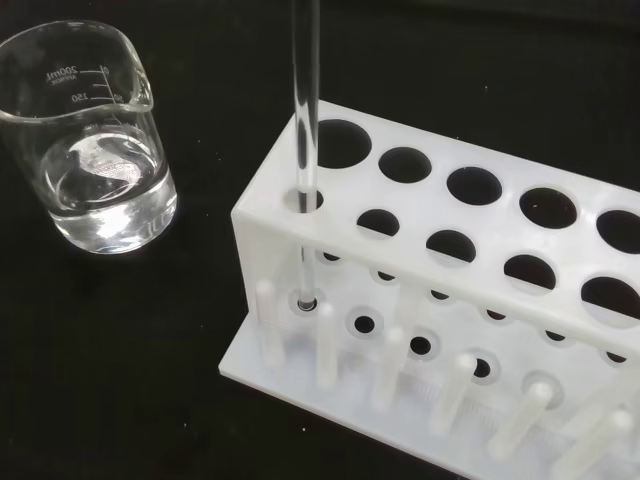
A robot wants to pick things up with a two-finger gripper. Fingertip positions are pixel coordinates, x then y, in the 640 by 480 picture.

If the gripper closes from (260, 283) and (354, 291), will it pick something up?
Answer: No

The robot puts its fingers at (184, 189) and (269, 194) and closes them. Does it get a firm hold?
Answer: No

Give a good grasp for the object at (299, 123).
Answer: [[267, 161], [348, 167]]

